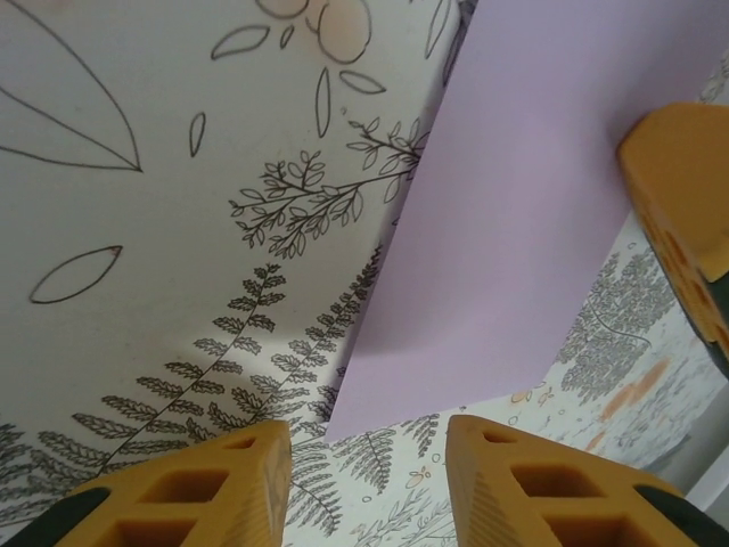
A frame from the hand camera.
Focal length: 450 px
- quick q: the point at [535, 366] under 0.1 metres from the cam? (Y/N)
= N
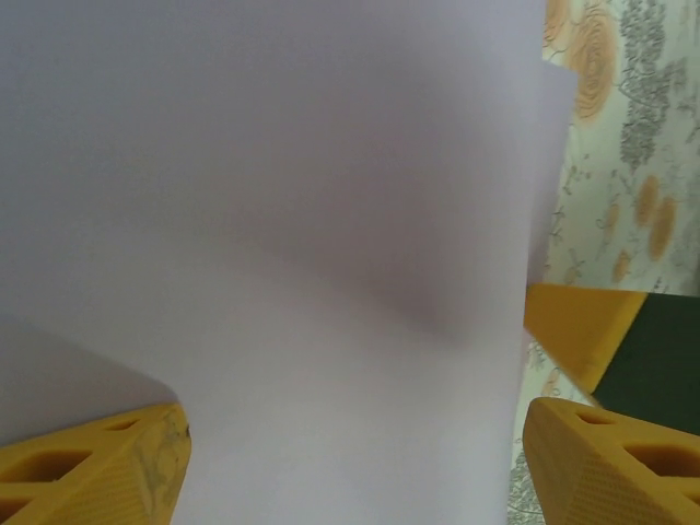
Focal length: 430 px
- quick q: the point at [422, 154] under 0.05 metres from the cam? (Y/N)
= N
